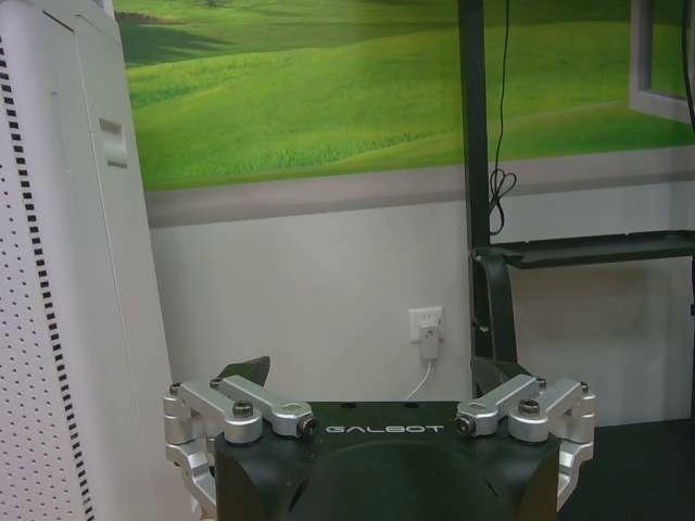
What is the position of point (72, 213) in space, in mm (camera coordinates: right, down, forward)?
(-366, -70, 560)

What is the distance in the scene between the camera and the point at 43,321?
53.9cm

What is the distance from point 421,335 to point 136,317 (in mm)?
635

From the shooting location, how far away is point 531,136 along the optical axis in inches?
39.56

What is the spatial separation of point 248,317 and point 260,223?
0.234 meters

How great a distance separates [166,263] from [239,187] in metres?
0.254

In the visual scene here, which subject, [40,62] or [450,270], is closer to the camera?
[40,62]

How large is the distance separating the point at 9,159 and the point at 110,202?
0.164 meters

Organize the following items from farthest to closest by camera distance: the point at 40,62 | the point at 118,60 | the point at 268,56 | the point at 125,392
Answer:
1. the point at 268,56
2. the point at 118,60
3. the point at 125,392
4. the point at 40,62

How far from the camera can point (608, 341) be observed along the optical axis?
109.4cm

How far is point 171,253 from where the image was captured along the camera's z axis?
1.018m

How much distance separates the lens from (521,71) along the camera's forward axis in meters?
0.981

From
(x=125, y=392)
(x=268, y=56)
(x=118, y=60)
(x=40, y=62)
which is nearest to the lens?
(x=40, y=62)

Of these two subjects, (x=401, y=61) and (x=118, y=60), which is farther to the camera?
(x=401, y=61)

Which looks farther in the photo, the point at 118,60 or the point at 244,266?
the point at 244,266

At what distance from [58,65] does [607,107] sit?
1.091m

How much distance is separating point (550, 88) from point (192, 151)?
2.758ft

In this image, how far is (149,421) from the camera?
72.9cm

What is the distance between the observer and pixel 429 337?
41.01 inches

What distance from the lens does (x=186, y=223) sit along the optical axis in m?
1.008

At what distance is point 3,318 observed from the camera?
1.759 feet

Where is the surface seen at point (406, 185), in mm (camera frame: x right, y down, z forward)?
(135, -192, 1012)

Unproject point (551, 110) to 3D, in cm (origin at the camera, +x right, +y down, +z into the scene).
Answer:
(47.2, -36.7, 99.6)
